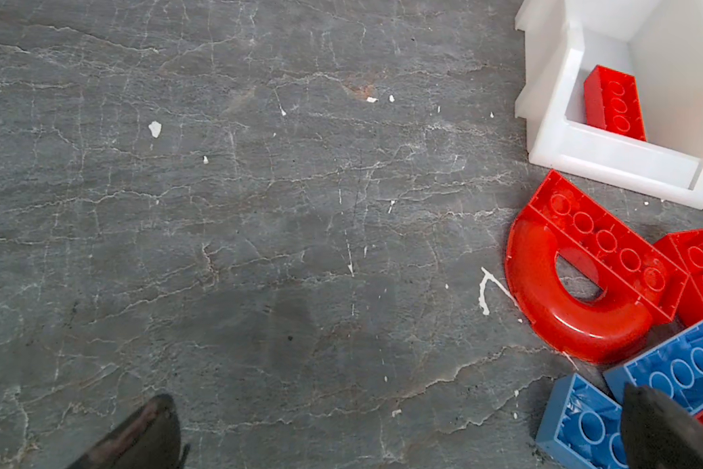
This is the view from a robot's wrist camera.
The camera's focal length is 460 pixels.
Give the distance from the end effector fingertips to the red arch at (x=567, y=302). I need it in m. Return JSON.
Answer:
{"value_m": 0.177}
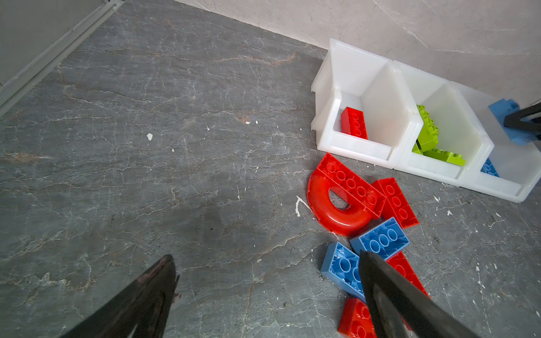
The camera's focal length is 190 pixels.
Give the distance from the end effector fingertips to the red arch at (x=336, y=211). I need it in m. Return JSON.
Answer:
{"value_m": 0.165}
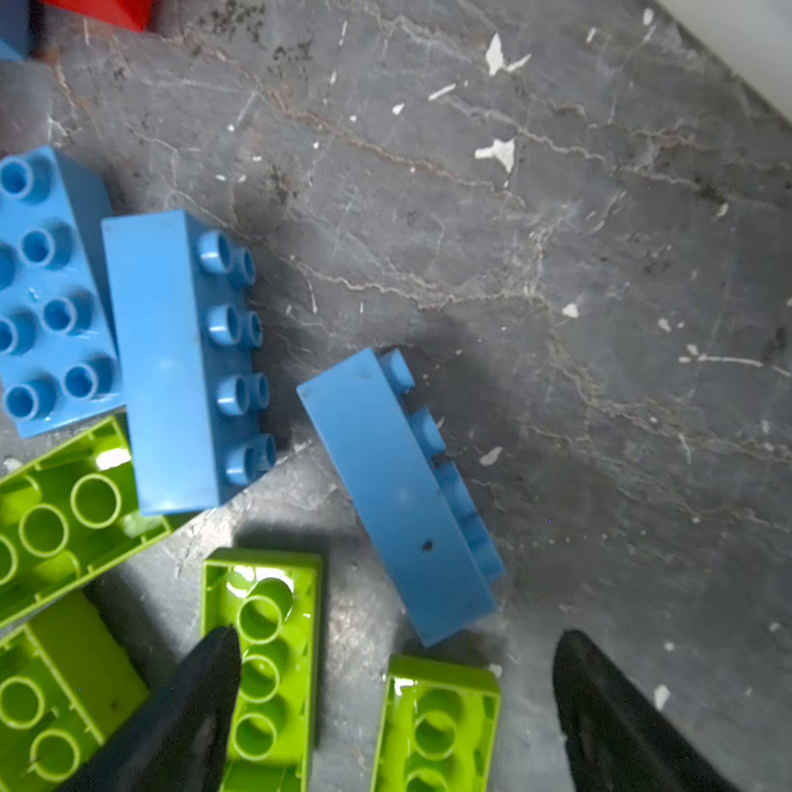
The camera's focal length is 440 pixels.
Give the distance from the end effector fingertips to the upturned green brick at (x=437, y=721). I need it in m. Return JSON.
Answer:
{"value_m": 0.052}
